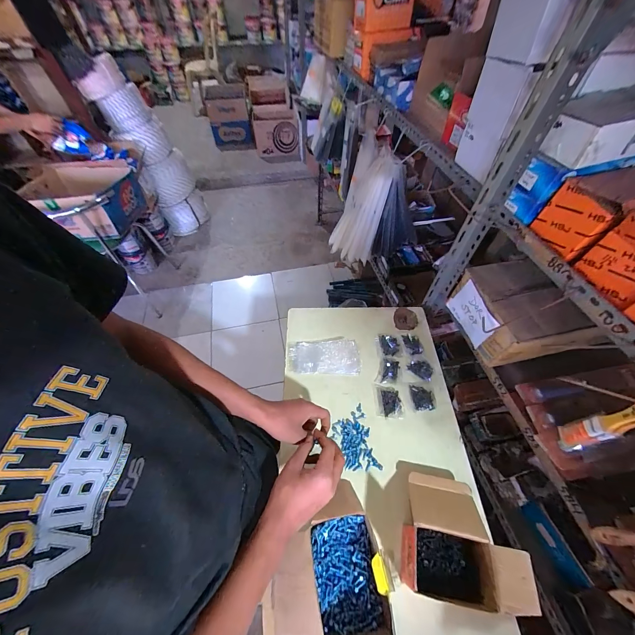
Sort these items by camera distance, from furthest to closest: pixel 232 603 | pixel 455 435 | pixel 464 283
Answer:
pixel 464 283
pixel 455 435
pixel 232 603

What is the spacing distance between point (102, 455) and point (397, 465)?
54.2 cm

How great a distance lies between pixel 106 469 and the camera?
18.7cm

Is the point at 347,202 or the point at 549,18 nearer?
the point at 549,18

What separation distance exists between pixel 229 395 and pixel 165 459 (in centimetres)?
20.1

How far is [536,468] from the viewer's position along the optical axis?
681 mm

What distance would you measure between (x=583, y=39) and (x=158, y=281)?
2.057 metres

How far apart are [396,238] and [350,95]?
0.752 m

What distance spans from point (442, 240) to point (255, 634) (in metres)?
1.677

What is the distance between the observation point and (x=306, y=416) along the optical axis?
1.609 ft

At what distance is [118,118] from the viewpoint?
1.582 meters

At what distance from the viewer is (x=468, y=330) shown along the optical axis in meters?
0.682

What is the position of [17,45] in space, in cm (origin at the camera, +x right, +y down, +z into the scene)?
(-138.1, -125.2, 127.0)

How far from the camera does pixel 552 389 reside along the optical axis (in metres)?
0.609

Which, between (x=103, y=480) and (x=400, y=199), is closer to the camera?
(x=103, y=480)

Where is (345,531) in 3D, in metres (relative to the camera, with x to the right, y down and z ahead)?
(0.047, 0.363, 0.469)

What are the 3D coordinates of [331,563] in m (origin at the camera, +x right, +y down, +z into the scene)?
(0.023, 0.402, 0.450)

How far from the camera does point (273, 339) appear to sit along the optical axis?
65.09 inches

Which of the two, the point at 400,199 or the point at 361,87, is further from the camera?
the point at 361,87

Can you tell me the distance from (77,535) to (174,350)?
0.266 metres

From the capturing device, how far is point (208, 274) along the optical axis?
1.942m

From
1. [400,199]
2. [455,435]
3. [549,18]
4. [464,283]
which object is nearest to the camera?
[549,18]

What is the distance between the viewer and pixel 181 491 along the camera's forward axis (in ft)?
0.825
